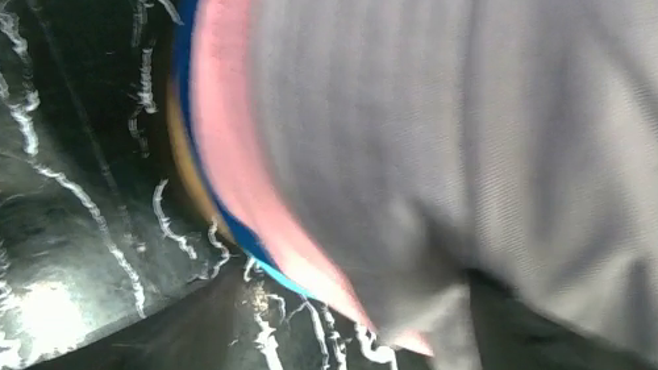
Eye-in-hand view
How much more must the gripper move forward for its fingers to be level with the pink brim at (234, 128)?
About 2.6 centimetres along the axis.
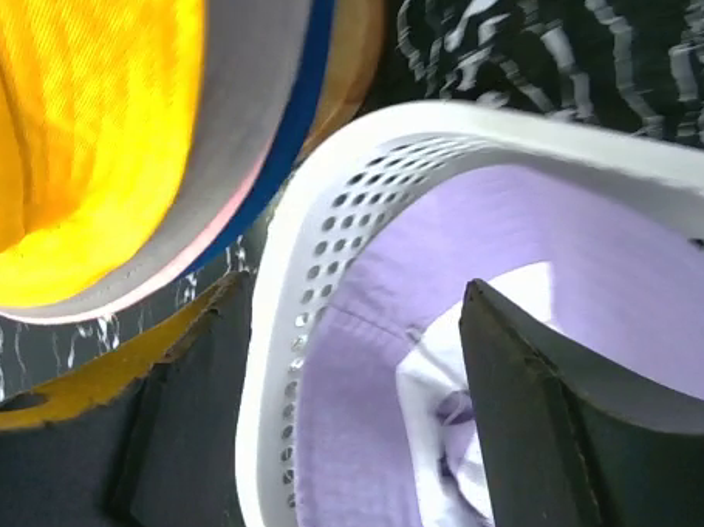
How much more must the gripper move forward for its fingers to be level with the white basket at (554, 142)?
About 5.2 centimetres along the axis.
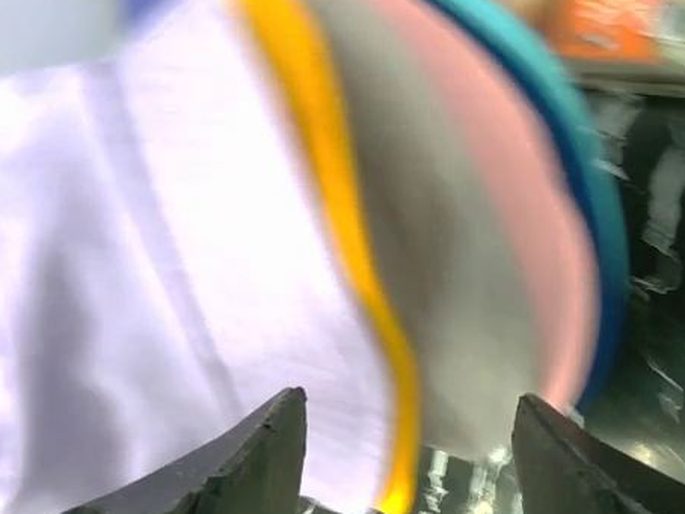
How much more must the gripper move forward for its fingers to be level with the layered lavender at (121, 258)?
About 4.9 centimetres along the axis.
